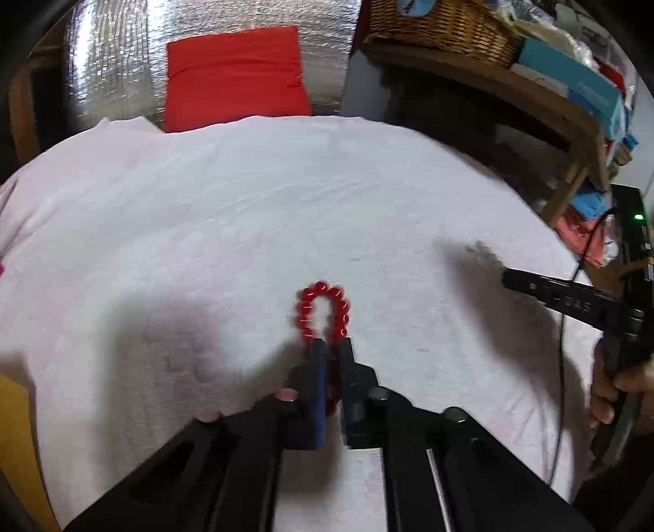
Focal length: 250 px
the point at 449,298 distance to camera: 177mm.
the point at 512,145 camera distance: 540mm.
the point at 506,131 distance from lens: 535mm.
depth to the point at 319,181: 260mm.
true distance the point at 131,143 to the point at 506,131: 971mm.
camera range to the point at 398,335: 151mm.
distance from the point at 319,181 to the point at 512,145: 729mm.
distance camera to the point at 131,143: 287mm.
